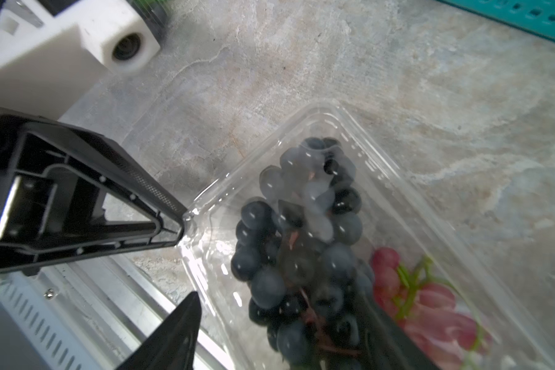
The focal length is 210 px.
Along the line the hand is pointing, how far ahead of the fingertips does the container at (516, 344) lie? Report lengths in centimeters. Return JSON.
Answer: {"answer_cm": 2.5}
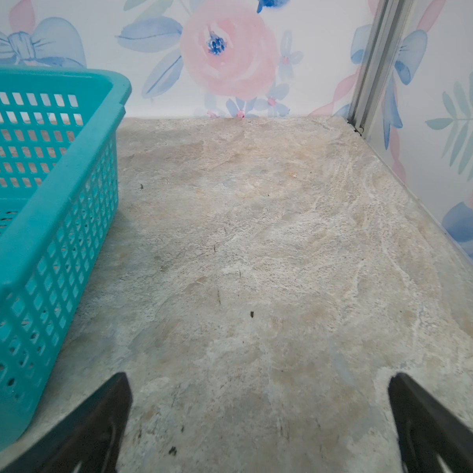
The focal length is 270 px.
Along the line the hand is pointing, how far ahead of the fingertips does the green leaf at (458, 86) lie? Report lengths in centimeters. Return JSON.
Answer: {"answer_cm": 29.1}
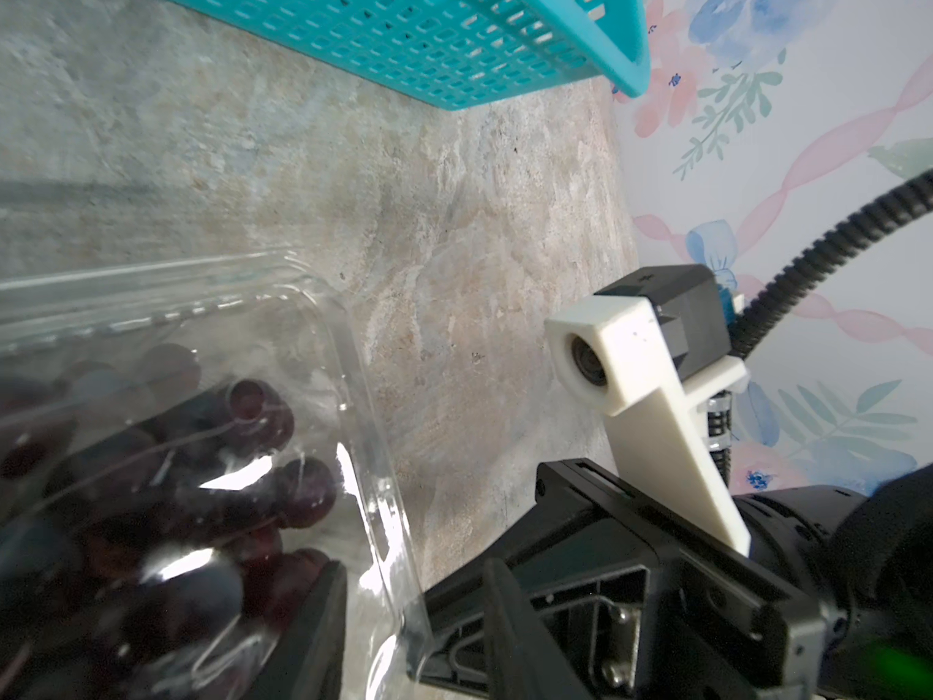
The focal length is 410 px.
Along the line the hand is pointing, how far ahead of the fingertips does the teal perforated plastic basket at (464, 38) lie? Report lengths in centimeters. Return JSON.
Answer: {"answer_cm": 14.2}
